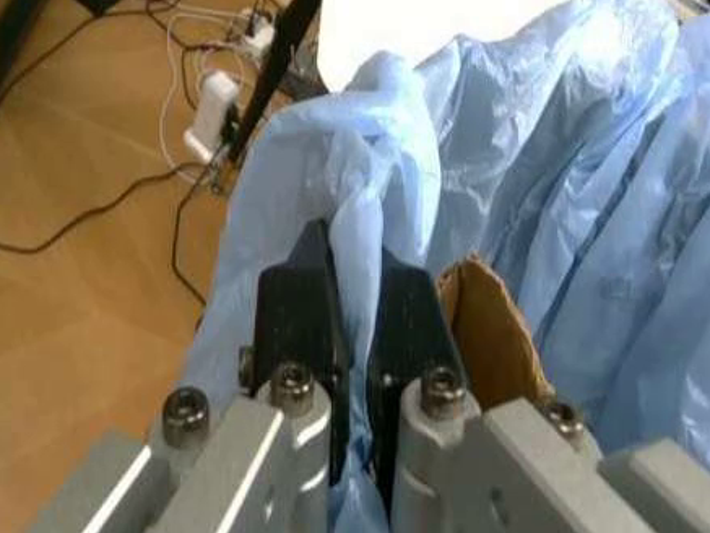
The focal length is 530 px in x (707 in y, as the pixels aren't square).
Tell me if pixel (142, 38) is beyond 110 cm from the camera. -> yes
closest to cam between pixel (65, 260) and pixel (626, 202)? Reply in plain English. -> It looks like pixel (626, 202) is nearer.
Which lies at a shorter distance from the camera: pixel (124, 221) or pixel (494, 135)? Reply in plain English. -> Pixel (494, 135) is nearer.
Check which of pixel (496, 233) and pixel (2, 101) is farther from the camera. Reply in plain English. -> Probably pixel (2, 101).
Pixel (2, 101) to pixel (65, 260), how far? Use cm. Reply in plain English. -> About 35.7 cm.
